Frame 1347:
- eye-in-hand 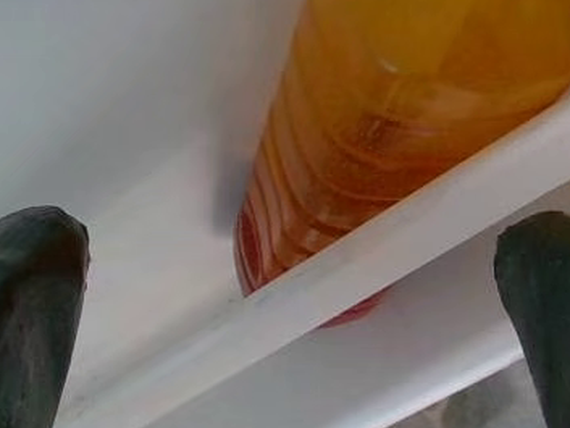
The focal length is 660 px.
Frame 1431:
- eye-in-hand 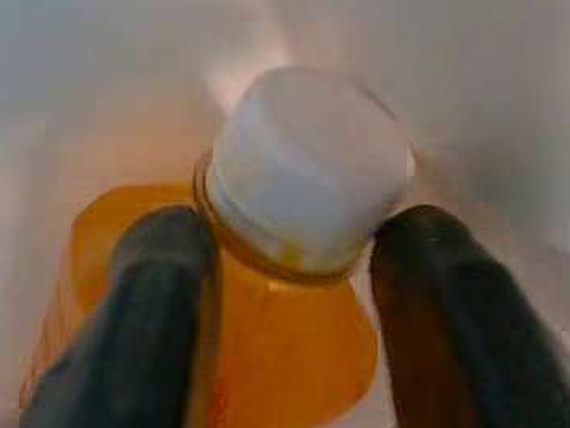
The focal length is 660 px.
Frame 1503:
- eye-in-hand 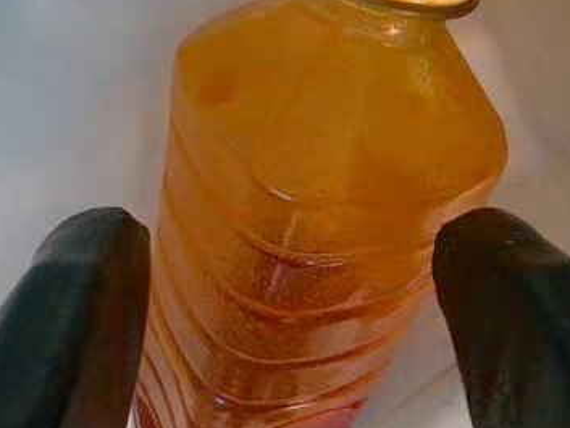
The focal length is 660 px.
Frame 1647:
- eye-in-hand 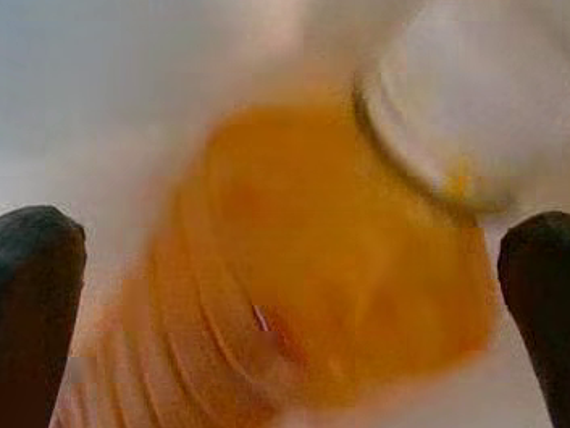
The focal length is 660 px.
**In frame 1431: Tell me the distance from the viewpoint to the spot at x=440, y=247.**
3.2 in

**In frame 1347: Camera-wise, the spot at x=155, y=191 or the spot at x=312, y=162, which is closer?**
the spot at x=312, y=162

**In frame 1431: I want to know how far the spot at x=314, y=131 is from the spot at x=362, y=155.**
0.3 in

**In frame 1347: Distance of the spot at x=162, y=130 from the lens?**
8.9 in

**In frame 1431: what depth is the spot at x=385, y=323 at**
3.5 in

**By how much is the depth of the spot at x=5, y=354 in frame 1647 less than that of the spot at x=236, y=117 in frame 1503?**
1.1 in

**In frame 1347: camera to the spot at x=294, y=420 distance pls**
10.1 in

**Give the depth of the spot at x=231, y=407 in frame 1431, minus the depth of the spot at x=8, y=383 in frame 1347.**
1.1 in

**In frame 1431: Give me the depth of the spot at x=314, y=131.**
3.4 in

